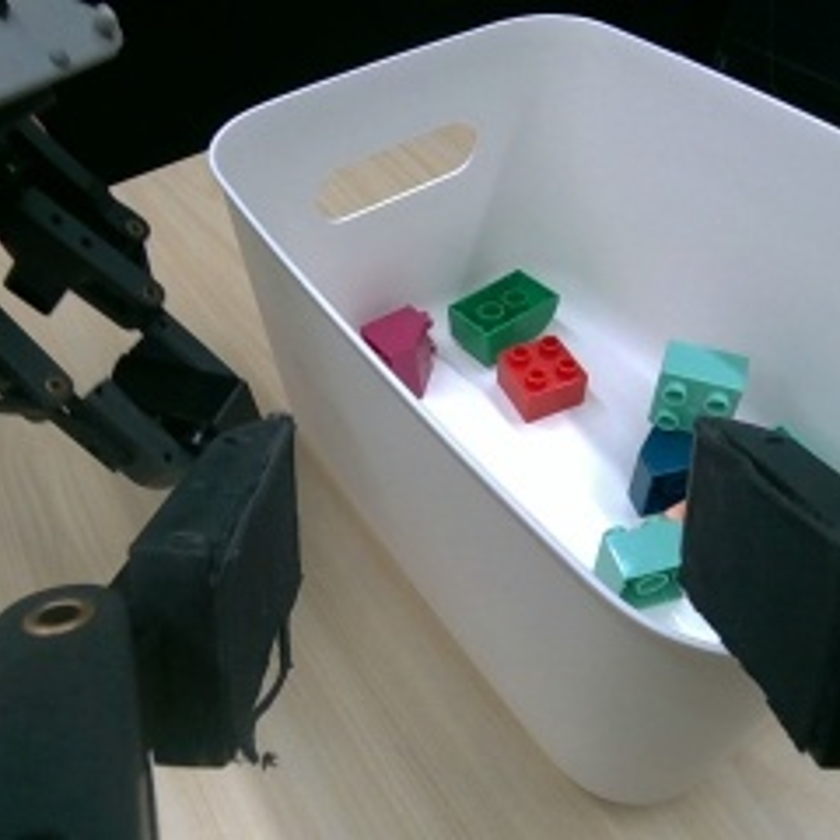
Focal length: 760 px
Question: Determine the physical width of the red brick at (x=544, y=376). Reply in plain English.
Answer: About 3.5 cm, judging by the image.

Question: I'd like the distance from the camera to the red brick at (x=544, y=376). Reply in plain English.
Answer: Roughly 35.2 cm from the viewpoint.

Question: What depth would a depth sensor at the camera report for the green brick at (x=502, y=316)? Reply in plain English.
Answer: About 37.8 cm.

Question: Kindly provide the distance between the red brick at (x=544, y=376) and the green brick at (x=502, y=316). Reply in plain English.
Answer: Approximately 4.4 cm.

